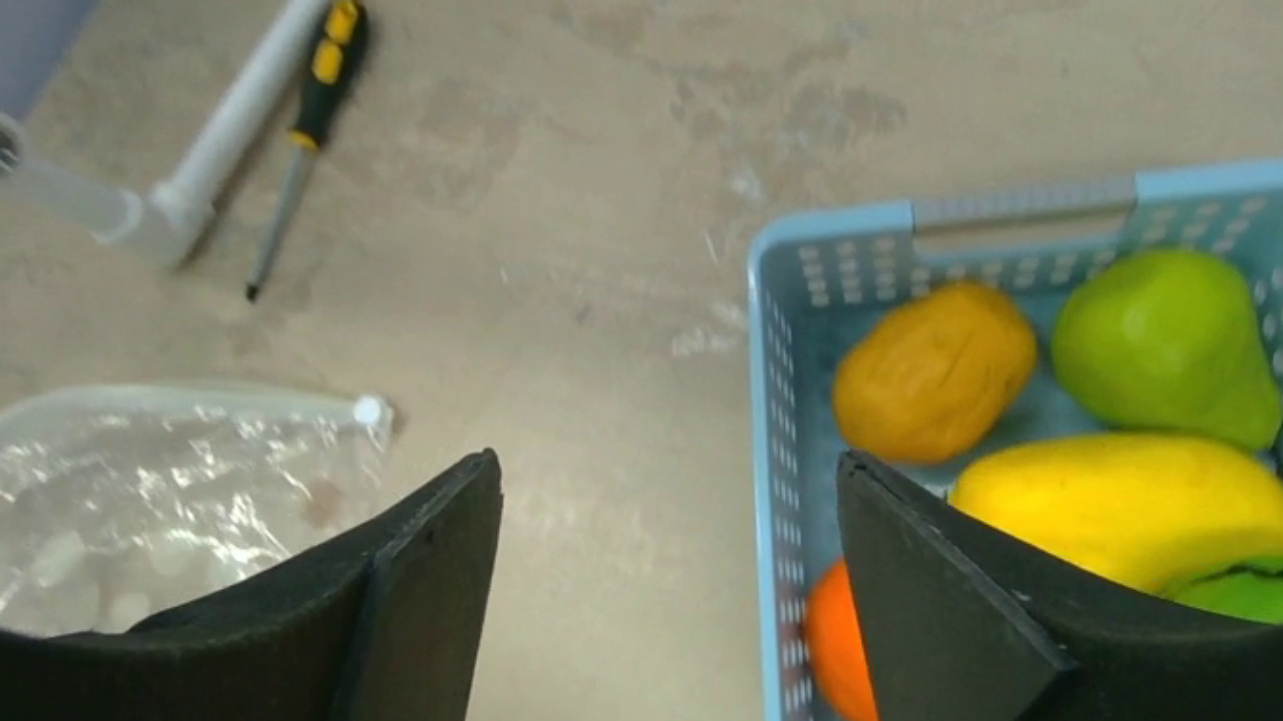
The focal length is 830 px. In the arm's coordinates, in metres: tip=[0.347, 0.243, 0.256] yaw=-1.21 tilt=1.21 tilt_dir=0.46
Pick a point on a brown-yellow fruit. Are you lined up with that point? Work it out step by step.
Brown-yellow fruit: at (935, 372)
Going straight down, the gripper lands at: (791, 560)
Gap right in the image ≈ 0.059 m
Gap up in the image ≈ 0.071 m
Image right, in the arm's axes = (cos(yaw), sin(yaw)) = (cos(-1.21), sin(-1.21)) = (0.353, -0.936)
Image up, in the arm's axes = (-sin(yaw), cos(yaw)) = (0.936, 0.353)
Move = gap right · image right + gap up · image up = 0.059 · (0.353, -0.936) + 0.071 · (0.936, 0.353) = (0.087, -0.030) m
New position = tip + move = (0.347, 0.243) + (0.087, -0.030) = (0.434, 0.213) m
Length of the move = √(0.087² + (-0.030)²) = 0.092 m
Lined up (within 0.02 m)? 0.092 ≥ 0.02, so no
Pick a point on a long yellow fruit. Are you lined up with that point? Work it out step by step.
Long yellow fruit: at (1148, 506)
Going straight down, the gripper lands at: (791, 560)
Gap right in the image ≈ 0.126 m
Gap up in the image ≈ 0.016 m
Image right, in the arm's axes = (cos(yaw), sin(yaw)) = (cos(-1.21), sin(-1.21)) = (0.353, -0.936)
Image up, in the arm's axes = (-sin(yaw), cos(yaw)) = (0.936, 0.353)
Move = gap right · image right + gap up · image up = 0.126 · (0.353, -0.936) + 0.016 · (0.936, 0.353) = (0.059, -0.112) m
New position = tip + move = (0.347, 0.243) + (0.059, -0.112) = (0.406, 0.131) m
Length of the move = √(0.059² + (-0.112)²) = 0.127 m
Lined up (within 0.02 m)? 0.127 ≥ 0.02, so no
